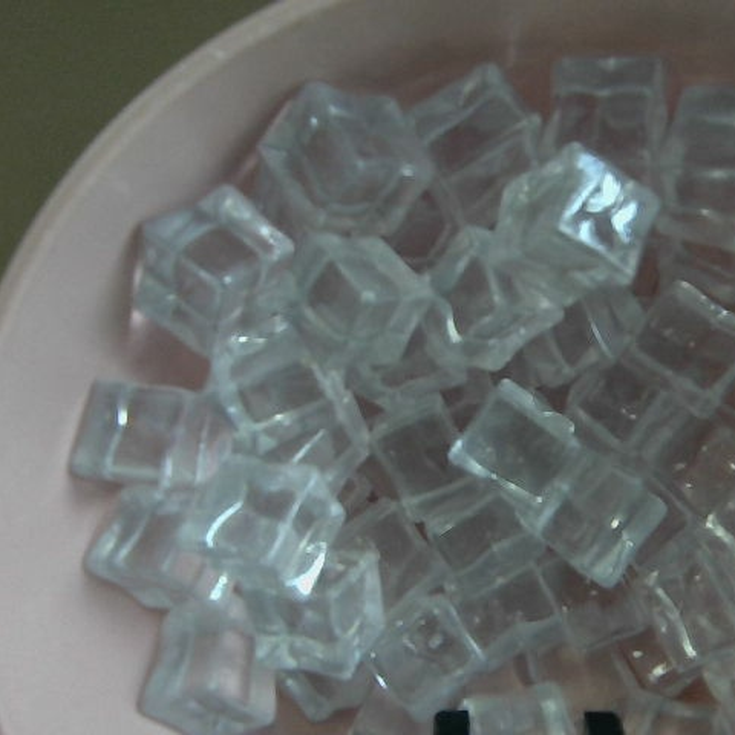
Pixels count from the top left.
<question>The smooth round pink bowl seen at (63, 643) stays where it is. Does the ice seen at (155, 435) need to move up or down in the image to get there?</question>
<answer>down</answer>
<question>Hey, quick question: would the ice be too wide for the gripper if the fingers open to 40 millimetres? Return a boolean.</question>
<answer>false</answer>
